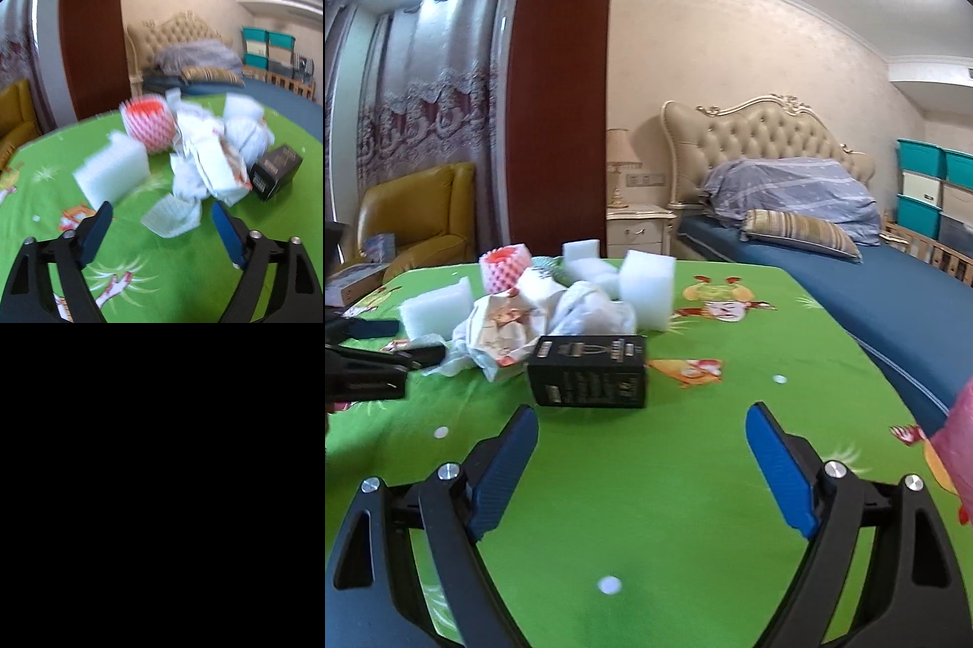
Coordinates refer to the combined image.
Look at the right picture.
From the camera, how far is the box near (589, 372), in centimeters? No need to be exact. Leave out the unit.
20
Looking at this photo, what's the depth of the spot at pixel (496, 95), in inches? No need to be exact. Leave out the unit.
48
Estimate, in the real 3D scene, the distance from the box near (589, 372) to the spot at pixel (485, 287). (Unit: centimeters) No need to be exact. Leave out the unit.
21
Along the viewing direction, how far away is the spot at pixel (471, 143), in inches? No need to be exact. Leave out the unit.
53
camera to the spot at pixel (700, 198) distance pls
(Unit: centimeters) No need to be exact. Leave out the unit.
181
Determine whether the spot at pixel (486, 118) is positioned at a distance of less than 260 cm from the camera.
Yes
